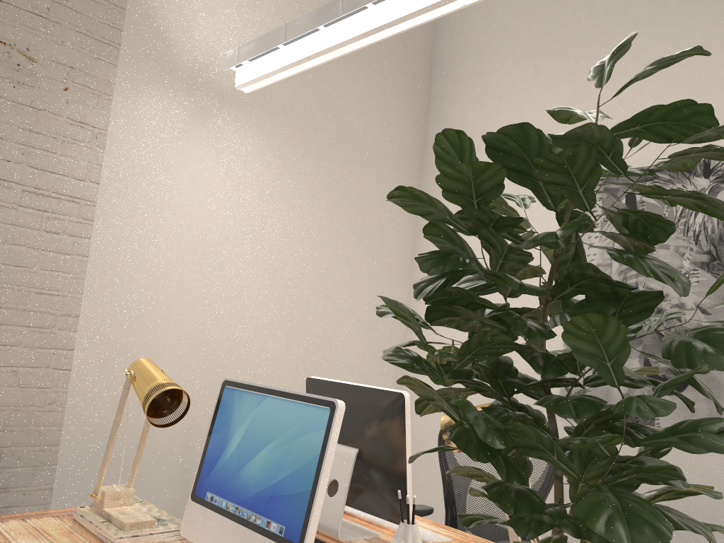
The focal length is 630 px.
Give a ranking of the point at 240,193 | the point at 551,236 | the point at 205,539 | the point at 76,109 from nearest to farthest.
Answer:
the point at 551,236 → the point at 205,539 → the point at 76,109 → the point at 240,193

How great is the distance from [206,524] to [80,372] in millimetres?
1255

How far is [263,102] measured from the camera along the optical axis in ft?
10.4

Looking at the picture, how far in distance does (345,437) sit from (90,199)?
1.45 metres

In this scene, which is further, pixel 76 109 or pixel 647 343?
pixel 647 343

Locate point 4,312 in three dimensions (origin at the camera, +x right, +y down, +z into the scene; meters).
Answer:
(-1.34, 0.12, 2.35)

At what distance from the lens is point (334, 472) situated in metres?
2.05

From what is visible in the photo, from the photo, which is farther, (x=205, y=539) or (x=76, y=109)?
(x=76, y=109)

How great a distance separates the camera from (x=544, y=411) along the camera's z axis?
3.16 metres

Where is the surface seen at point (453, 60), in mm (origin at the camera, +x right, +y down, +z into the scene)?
(579, -1397, 3968)

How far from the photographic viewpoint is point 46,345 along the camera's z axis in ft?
8.04

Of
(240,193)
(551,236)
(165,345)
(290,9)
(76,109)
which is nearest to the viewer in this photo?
(551,236)

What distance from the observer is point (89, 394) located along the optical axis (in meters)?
2.56

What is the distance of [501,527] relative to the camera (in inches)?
102

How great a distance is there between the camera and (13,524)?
1.80 m

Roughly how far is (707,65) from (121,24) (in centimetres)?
260

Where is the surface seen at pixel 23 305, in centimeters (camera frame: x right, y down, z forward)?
(-129, 9, 240)

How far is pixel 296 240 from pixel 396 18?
152cm

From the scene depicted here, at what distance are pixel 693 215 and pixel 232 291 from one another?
2129 millimetres

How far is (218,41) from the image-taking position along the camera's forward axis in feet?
9.82

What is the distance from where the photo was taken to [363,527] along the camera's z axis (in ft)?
6.93

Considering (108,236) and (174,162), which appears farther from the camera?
(174,162)

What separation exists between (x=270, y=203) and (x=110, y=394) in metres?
1.19
